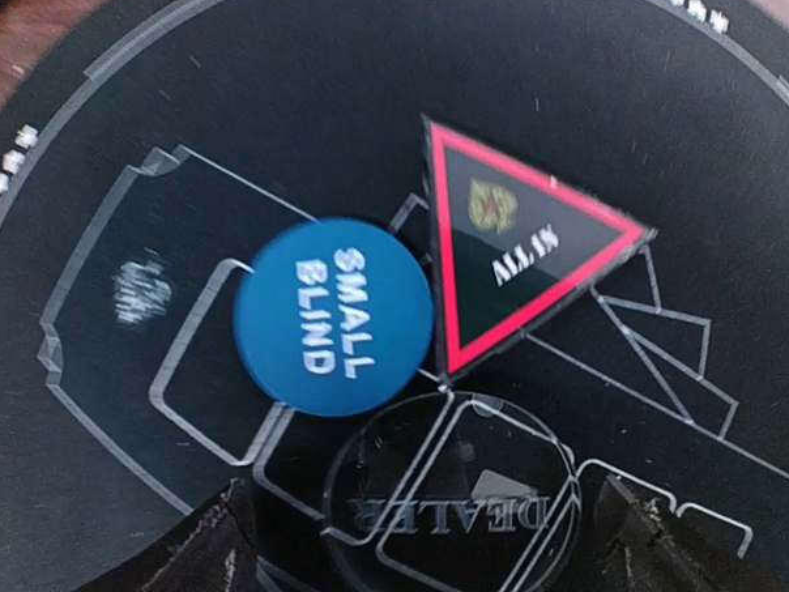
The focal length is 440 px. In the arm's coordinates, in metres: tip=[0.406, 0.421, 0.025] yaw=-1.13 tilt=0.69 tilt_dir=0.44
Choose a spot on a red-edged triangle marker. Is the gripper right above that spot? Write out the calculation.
Red-edged triangle marker: at (524, 242)
Spot straight below the gripper: (429, 506)
Error right in the picture ≈ 0.024 m
Error up in the picture ≈ 0.062 m
Picture right, in the arm's axes = (cos(yaw), sin(yaw)) = (cos(-1.13), sin(-1.13)) = (0.427, -0.904)
Picture up, in the arm's axes = (-sin(yaw), cos(yaw)) = (0.904, 0.427)
Move = error right · picture right + error up · picture up = 0.024 · (0.427, -0.904) + 0.062 · (0.904, 0.427) = (0.066, 0.005) m
Target = tip + move = (0.406, 0.421) + (0.066, 0.005) = (0.472, 0.426) m
Length of the move = √(0.066² + 0.005²) = 0.066 m
Lined up (within 0.02 m)? 0.066 ≥ 0.02, so no
